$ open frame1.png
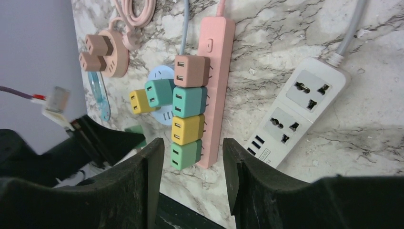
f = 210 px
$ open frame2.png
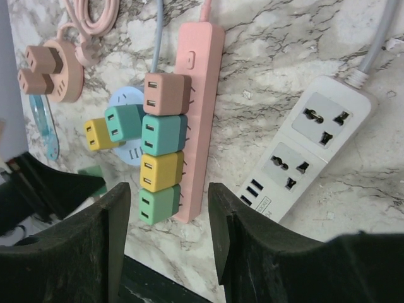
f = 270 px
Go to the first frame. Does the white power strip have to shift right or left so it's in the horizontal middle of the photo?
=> Left
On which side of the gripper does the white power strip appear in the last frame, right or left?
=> Right
